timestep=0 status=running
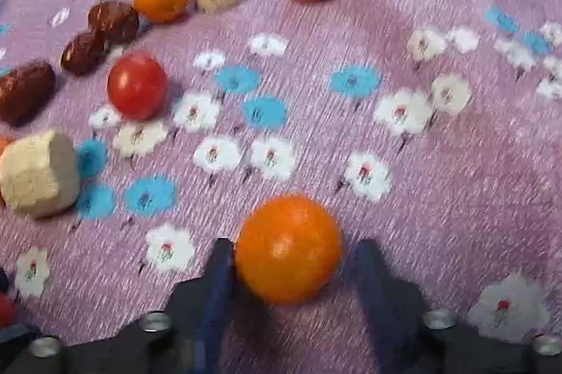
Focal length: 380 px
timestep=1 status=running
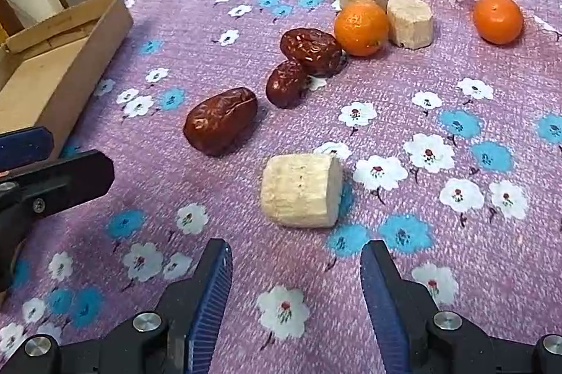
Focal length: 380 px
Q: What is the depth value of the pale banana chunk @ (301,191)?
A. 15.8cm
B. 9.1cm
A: A. 15.8cm
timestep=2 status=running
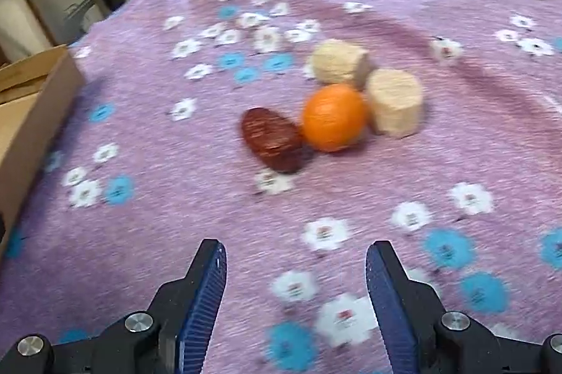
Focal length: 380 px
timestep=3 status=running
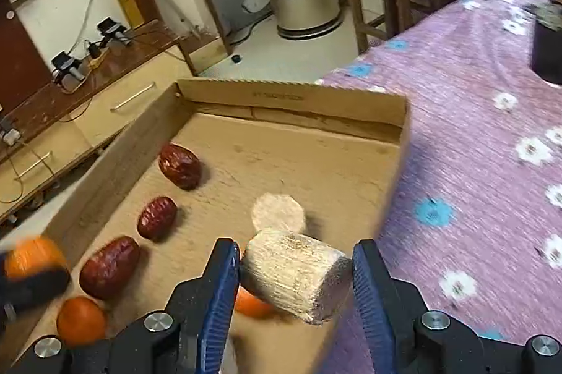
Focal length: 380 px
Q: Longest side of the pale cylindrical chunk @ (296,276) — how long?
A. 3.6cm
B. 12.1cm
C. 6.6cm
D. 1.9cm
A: A. 3.6cm
